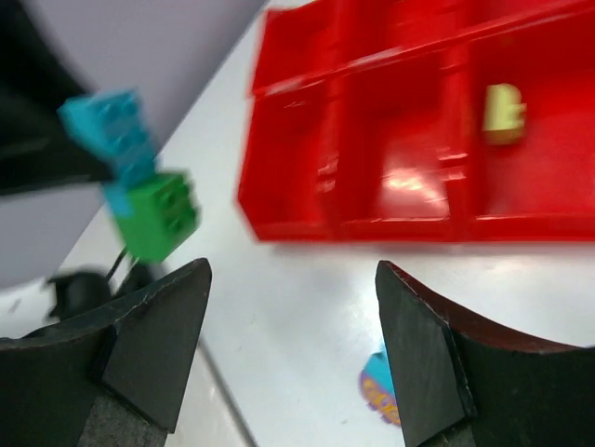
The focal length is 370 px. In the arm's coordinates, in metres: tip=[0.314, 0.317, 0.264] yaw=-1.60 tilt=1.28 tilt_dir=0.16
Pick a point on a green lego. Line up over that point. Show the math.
Green lego: at (162, 221)
Going straight down, the gripper lands at: (441, 316)
Gap right in the picture: about -0.082 m
Gap up in the picture: about 0.035 m
Picture right, in the arm's axes = (cos(yaw), sin(yaw)) = (cos(-1.60), sin(-1.60)) = (-0.029, -1.000)
Picture up, in the arm's axes = (-sin(yaw), cos(yaw)) = (1.000, -0.029)
Move = gap right * picture right + gap up * picture up = -0.082 * (-0.029, -1.000) + 0.035 * (1.000, -0.029) = (0.037, 0.081) m
Goal = tip + move = (0.314, 0.317) + (0.037, 0.081) = (0.351, 0.398) m
Length of the move = sqrt(0.037^2 + 0.081^2) = 0.089 m
Lined up before the move (within 0.02 m)? 0.089 >= 0.02, so no
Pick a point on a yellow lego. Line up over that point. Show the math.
Yellow lego: at (505, 111)
Going straight down, the gripper lands at: (441, 316)
Gap right in the picture: about 0.087 m
Gap up in the picture: about 0.174 m
Picture right, in the arm's axes = (cos(yaw), sin(yaw)) = (cos(-1.60), sin(-1.60)) = (-0.029, -1.000)
Picture up, in the arm's axes = (-sin(yaw), cos(yaw)) = (1.000, -0.029)
Move = gap right * picture right + gap up * picture up = 0.087 * (-0.029, -1.000) + 0.174 * (1.000, -0.029) = (0.171, -0.092) m
Goal = tip + move = (0.314, 0.317) + (0.171, -0.092) = (0.485, 0.225) m
Length of the move = sqrt(0.171^2 + (-0.092)^2) = 0.194 m
Lined up before the move (within 0.02 m)? 0.194 >= 0.02, so no
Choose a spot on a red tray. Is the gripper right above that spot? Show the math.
Red tray: at (366, 149)
Going straight down, the gripper lands at: (441, 316)
Gap right in the picture: about -0.053 m
Gap up in the picture: about 0.186 m
Picture right, in the arm's axes = (cos(yaw), sin(yaw)) = (cos(-1.60), sin(-1.60)) = (-0.029, -1.000)
Picture up, in the arm's axes = (-sin(yaw), cos(yaw)) = (1.000, -0.029)
Move = gap right * picture right + gap up * picture up = -0.053 * (-0.029, -1.000) + 0.186 * (1.000, -0.029) = (0.188, 0.048) m
Goal = tip + move = (0.314, 0.317) + (0.188, 0.048) = (0.502, 0.365) m
Length of the move = sqrt(0.188^2 + 0.048^2) = 0.194 m
Lined up (within 0.02 m)? 0.194 >= 0.02, so no
